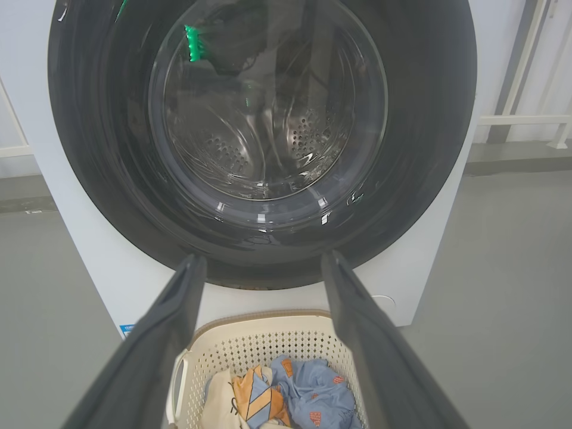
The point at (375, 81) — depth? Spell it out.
Three hundred sixty-four millimetres
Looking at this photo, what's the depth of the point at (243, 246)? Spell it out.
Four hundred twenty-two millimetres
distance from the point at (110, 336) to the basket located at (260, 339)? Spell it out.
Three hundred forty-nine millimetres
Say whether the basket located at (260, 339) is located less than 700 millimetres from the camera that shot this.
Yes
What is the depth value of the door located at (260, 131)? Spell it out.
Four hundred fifteen millimetres
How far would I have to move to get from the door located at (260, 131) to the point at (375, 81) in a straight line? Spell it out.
One hundred sixty-two millimetres
